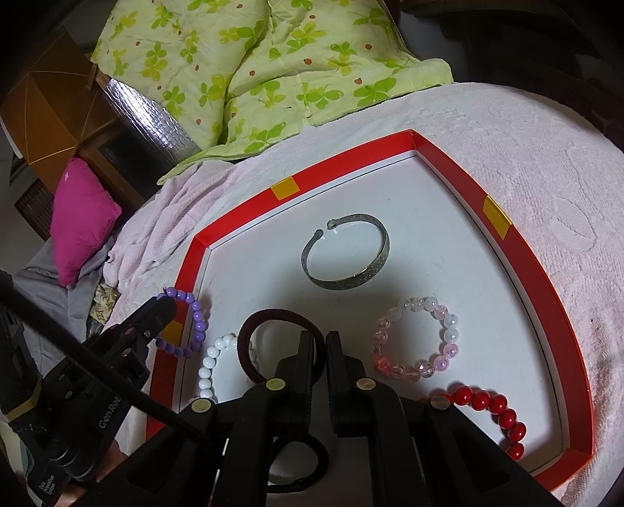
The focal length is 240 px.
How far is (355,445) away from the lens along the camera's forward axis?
0.308ft

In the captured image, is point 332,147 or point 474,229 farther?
point 332,147

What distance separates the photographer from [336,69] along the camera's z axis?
42.3 cm

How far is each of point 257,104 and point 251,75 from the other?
0.096 metres

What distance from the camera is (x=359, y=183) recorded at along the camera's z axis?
20.4 cm

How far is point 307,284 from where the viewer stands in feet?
0.543

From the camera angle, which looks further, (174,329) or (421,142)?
(174,329)

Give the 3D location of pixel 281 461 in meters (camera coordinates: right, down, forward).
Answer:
(-0.019, 0.103, 0.102)

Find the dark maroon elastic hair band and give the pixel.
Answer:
[265,318]

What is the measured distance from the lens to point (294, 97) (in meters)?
0.466

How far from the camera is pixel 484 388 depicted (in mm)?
82

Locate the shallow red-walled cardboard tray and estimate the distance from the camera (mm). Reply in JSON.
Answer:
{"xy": [353, 166], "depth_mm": 208}

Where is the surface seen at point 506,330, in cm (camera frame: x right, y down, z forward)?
(9.5, 2.8, 9.0)

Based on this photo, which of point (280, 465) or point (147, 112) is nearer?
point (280, 465)

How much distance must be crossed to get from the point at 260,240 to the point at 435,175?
0.169 meters

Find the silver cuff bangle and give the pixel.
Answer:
[347, 254]

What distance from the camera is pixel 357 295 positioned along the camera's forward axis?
0.143 meters

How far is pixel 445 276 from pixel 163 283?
371mm

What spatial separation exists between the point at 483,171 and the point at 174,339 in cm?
31.2

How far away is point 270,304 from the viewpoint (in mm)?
171
